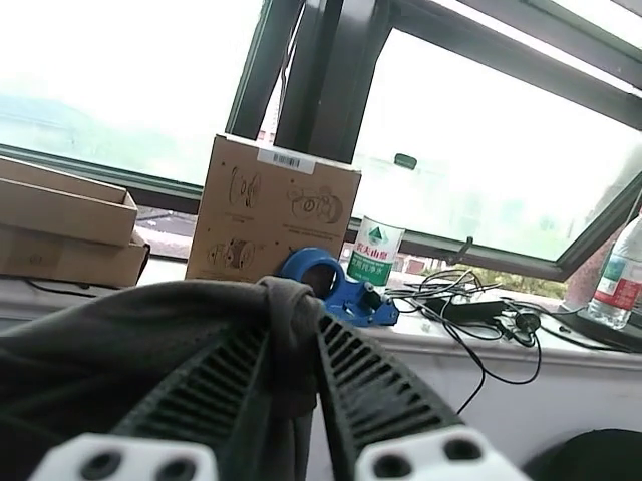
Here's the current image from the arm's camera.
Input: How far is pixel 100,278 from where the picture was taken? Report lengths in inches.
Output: 20.3 inches
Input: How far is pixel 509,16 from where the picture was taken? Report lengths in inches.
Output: 29.7 inches
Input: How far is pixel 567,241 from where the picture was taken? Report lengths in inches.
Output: 42.8 inches
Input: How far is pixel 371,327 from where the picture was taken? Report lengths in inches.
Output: 24.2 inches
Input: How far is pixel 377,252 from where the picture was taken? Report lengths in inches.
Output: 26.9 inches
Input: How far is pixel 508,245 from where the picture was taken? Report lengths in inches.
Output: 41.0 inches
